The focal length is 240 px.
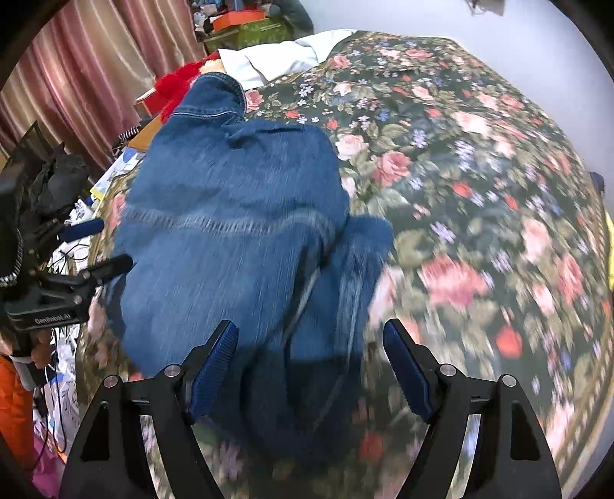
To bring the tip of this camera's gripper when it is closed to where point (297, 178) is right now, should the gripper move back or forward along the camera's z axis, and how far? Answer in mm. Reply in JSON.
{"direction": "forward", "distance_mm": 40}

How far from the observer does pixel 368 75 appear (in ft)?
1.172

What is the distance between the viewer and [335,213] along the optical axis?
0.154 meters

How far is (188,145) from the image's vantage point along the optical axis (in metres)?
0.211

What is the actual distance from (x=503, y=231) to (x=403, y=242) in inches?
4.53

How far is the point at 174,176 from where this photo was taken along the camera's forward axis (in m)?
0.193

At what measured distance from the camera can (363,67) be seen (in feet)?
1.199

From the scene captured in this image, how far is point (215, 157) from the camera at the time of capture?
20.8 centimetres

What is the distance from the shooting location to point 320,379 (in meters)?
0.125

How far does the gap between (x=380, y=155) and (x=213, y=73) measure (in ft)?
0.809

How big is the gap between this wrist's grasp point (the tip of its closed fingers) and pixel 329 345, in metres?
0.020

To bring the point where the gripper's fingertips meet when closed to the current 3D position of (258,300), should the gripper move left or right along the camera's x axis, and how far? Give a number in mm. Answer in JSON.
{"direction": "left", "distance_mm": 29}

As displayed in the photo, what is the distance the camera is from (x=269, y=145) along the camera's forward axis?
196 millimetres

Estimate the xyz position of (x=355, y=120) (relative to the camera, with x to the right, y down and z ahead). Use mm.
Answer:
(67, -203, 299)

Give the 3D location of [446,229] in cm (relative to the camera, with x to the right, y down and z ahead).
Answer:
(13.9, -2.9, 20.9)

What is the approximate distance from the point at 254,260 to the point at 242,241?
2.3 cm

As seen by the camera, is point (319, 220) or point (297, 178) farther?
point (297, 178)

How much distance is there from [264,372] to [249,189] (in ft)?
0.463

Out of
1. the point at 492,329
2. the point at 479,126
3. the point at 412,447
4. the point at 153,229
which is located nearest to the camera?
the point at 412,447

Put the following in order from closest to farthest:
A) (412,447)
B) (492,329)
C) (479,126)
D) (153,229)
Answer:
1. (412,447)
2. (492,329)
3. (153,229)
4. (479,126)

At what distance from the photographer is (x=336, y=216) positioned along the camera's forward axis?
6.05 inches

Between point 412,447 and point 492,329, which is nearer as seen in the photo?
point 412,447

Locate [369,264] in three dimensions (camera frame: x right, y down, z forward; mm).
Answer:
(41, 4, 155)

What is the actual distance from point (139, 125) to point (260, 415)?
1.294 m

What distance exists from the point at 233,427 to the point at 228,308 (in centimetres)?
7.1

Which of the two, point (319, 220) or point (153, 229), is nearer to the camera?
point (319, 220)

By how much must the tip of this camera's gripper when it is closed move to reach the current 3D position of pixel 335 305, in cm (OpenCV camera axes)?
(1.5, -0.8, 1.3)
